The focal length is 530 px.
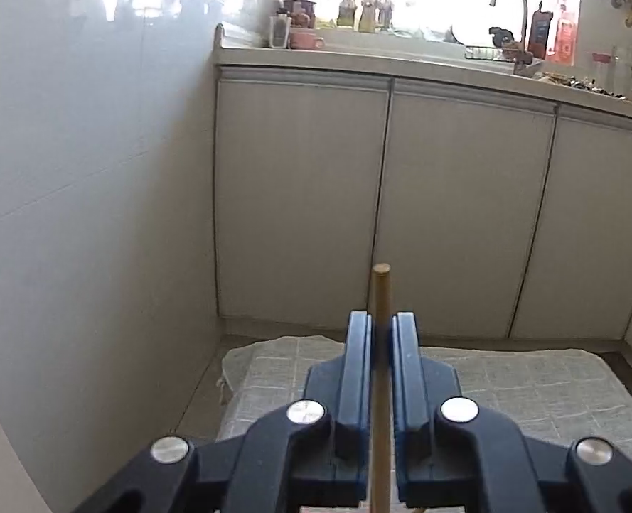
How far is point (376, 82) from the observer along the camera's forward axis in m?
0.878

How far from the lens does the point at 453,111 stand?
2.899 ft

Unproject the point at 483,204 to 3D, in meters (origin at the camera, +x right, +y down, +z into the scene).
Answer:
(0.381, -0.117, 0.956)

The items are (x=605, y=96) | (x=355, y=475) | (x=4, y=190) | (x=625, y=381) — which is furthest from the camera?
(x=625, y=381)

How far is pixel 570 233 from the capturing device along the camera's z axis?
0.961 meters

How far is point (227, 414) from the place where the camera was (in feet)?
1.754

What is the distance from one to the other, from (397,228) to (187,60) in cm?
58.3

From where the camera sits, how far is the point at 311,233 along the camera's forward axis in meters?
1.021

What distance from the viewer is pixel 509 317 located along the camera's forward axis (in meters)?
1.064

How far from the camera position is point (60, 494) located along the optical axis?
451 millimetres

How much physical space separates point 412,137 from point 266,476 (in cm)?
92.8

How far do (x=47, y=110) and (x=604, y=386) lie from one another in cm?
85.5

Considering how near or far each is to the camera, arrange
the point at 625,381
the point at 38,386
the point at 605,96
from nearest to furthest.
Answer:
the point at 38,386 → the point at 605,96 → the point at 625,381

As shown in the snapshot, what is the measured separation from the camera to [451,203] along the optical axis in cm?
96.2

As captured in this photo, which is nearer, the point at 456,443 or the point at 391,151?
the point at 456,443

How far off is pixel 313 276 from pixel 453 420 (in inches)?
39.13

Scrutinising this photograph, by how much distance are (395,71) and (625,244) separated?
75.3 centimetres

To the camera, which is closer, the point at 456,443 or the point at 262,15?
the point at 456,443

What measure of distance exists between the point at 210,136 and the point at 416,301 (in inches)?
24.56

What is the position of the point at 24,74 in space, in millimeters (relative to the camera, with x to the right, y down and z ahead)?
(-311, -175, 356)

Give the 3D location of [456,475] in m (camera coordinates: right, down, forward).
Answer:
(0.021, 0.036, 0.062)

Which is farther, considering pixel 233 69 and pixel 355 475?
pixel 233 69

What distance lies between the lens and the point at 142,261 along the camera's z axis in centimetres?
71.1
